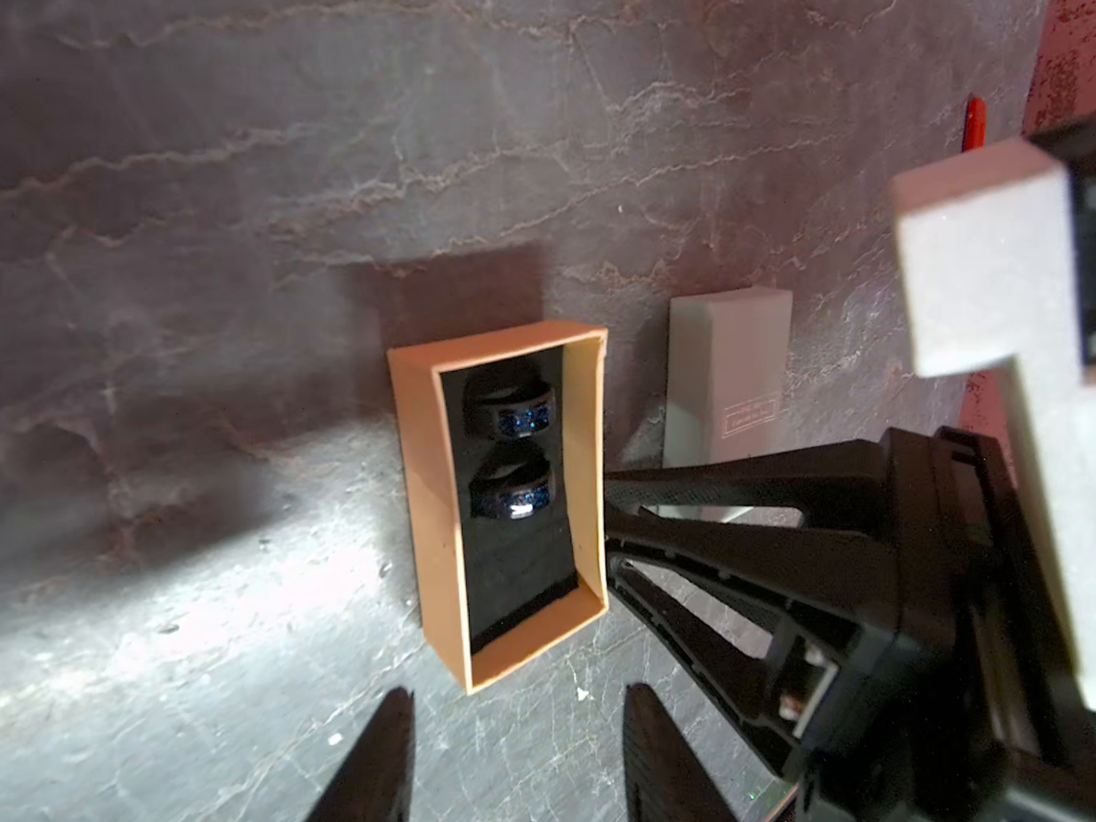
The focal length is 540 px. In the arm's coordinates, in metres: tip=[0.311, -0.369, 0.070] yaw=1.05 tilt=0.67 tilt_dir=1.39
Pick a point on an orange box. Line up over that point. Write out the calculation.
Orange box: at (416, 363)
Where the gripper would land: (389, 572)
Gap right in the picture: about 0.004 m
Gap up in the picture: about 0.053 m
Picture right, in the arm's axes = (cos(yaw), sin(yaw)) = (cos(1.05), sin(1.05)) = (0.498, 0.867)
Picture up, in the arm's axes = (-sin(yaw), cos(yaw)) = (-0.867, 0.498)
Move = gap right * picture right + gap up * picture up = 0.004 * (0.498, 0.867) + 0.053 * (-0.867, 0.498) = (-0.044, 0.030) m
Target = tip + move = (0.311, -0.369) + (-0.044, 0.030) = (0.267, -0.339) m
Length of the move = sqrt((-0.044)^2 + 0.030^2) = 0.053 m
Lined up before the move (within 0.02 m)? 0.053 >= 0.02, so no
